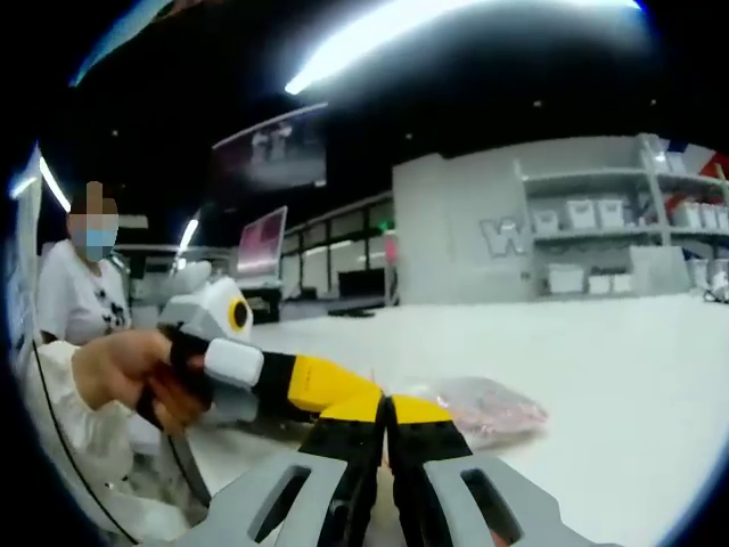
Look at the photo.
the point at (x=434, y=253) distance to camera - 298 cm.
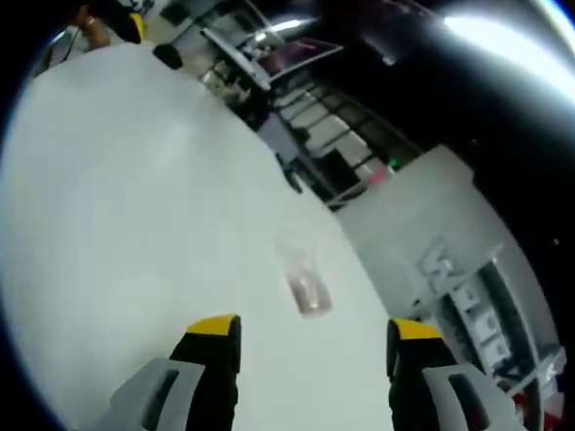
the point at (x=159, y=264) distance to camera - 13 cm.
